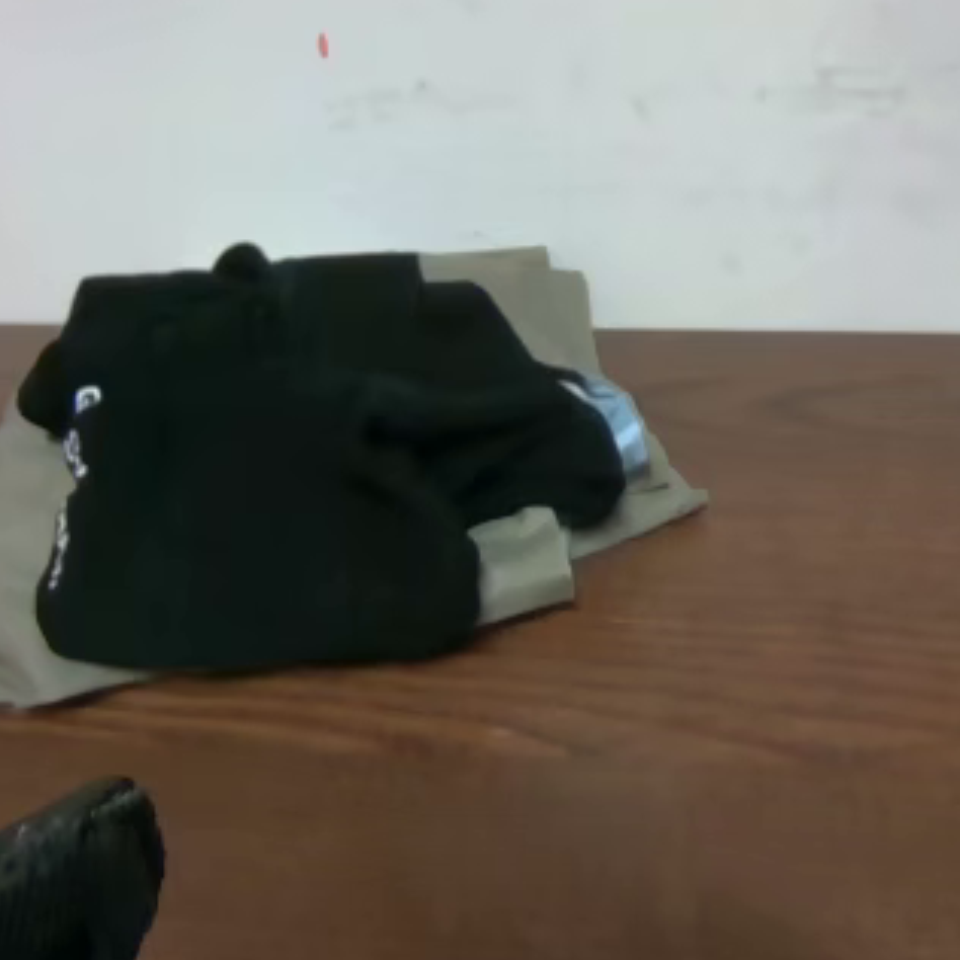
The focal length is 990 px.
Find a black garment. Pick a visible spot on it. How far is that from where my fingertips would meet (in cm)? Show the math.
Where the fingertips would meet: at (615, 828), depth ≈ 9.5 cm
Black garment: at (305, 411), depth ≈ 35.9 cm
Ahead = object depth - fingertip depth = 35.9 - 9.5 = 26.4 cm
Right of the fingertips ≈ -11.5 cm
Down from the fingertips ≈ -5.8 cm
Total distance = sqrt(ahead^2 + right^2 + down^2) = sqrt(26.4^2 + (-11.5)^2 + (-5.8)^2) = 29.4 cm
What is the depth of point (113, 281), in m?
0.459
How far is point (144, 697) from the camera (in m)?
0.343
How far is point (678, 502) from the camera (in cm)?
43.4
